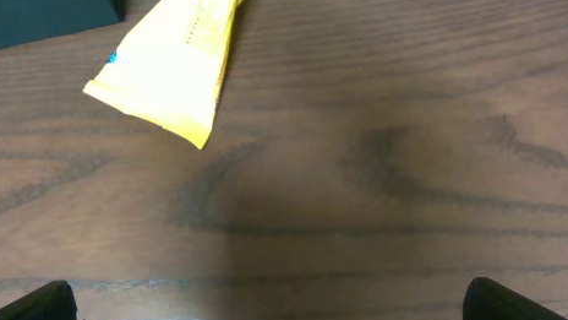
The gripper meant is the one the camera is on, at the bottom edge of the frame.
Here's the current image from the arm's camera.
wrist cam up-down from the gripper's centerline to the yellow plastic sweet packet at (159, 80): 1.0 inches up
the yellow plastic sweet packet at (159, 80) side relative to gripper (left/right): Left
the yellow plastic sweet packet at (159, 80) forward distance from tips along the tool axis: 5.2 inches
